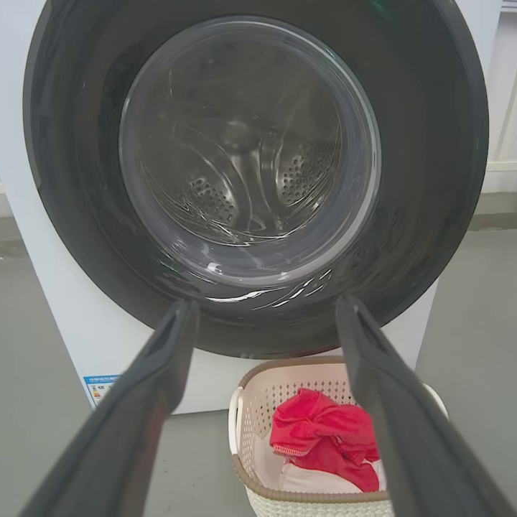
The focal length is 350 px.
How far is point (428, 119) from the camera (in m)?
0.376
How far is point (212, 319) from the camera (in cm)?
48.1
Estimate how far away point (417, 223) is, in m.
0.422
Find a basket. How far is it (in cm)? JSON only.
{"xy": [271, 383], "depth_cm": 57.7}
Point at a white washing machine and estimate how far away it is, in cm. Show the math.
Location: (235, 142)
Edges: (11, 206), (474, 206)
Size in pixels = 474 - 11 = 463 px
Actual size ≈ 54.1 cm
Distance = focal length × actual size / size in pixels = 350 × 54.1 / 463 = 40.9 cm
